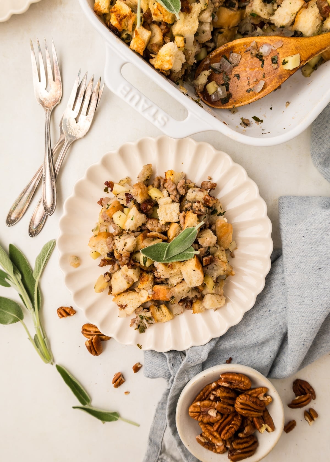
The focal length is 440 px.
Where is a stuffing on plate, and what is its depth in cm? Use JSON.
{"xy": [157, 226], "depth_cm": 42.4}
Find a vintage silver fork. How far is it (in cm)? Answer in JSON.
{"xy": [47, 106], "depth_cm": 46.0}
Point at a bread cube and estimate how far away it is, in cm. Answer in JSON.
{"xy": [131, 300], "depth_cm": 42.8}
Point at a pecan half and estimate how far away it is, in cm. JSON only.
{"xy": [234, 381], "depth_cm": 42.8}
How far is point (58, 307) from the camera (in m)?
0.483
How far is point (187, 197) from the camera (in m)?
0.421
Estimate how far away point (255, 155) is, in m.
0.453
